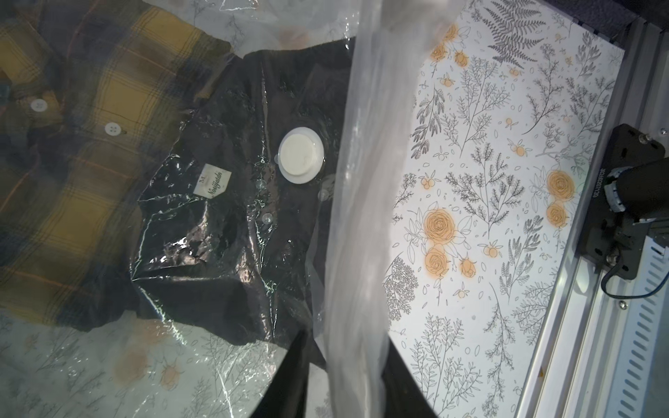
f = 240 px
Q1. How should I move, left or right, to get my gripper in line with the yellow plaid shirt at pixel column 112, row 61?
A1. left

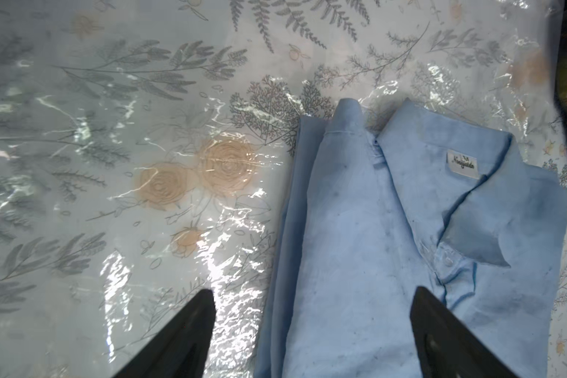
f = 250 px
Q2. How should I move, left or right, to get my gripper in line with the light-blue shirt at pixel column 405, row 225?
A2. right

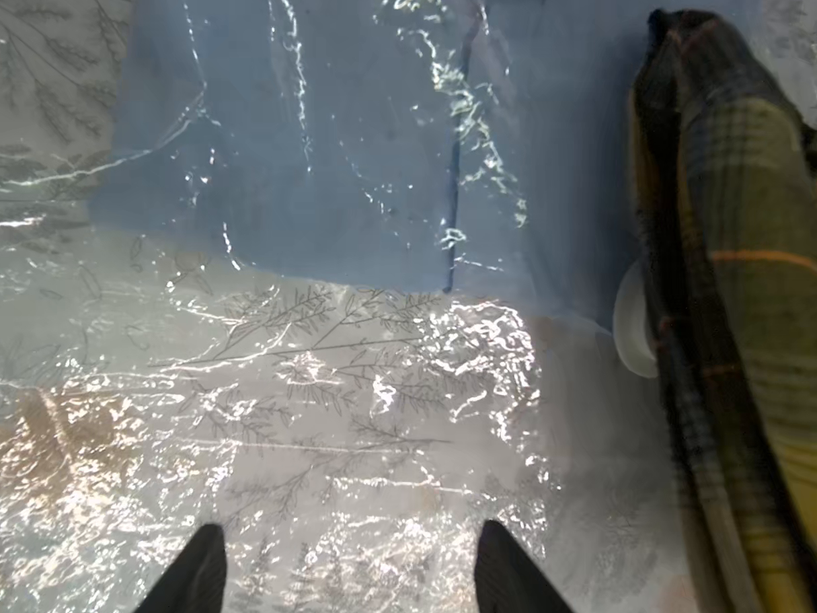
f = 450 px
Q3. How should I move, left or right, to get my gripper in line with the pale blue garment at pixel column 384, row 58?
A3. right

